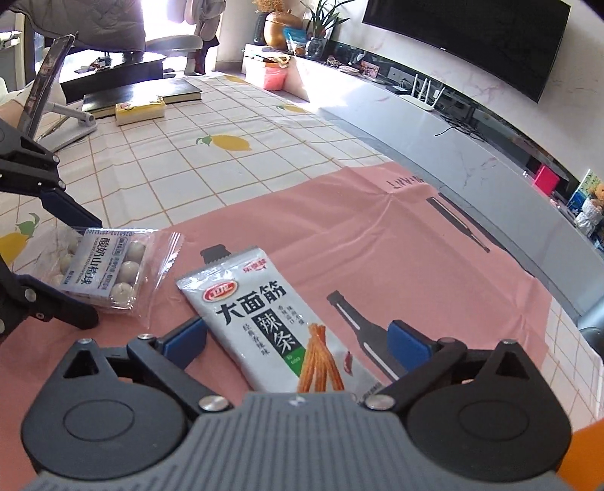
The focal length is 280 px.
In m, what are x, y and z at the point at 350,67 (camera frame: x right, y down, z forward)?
(0.361, -1.287, 1.624)

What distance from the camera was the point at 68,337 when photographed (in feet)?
0.401

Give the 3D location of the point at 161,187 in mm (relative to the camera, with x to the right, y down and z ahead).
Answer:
(-126, -62, 234)

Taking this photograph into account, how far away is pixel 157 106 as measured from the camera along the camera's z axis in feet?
1.078

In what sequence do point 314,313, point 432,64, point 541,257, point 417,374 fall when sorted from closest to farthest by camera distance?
point 417,374, point 314,313, point 541,257, point 432,64

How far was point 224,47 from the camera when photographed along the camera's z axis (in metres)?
2.024

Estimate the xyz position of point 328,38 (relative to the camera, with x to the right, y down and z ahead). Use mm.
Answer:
(233, -1667, 1710)

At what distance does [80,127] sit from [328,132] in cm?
37.5

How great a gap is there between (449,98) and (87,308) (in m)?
1.867

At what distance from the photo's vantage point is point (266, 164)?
0.295 metres

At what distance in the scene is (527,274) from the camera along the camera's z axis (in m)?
0.270

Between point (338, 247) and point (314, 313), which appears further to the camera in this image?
point (338, 247)

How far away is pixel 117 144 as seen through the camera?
27.5 cm

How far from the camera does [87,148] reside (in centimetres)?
26.1

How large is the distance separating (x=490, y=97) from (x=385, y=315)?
169.9 centimetres

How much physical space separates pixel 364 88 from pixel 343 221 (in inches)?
64.11

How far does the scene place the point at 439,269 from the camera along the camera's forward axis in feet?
0.772

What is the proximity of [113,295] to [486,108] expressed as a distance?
185.1cm

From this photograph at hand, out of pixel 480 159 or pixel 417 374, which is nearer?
pixel 417 374

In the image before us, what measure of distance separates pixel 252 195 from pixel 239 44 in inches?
105.78

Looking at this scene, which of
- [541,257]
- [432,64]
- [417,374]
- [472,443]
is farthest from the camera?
[432,64]

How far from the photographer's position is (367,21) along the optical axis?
4.478ft

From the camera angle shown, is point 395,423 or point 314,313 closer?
point 395,423
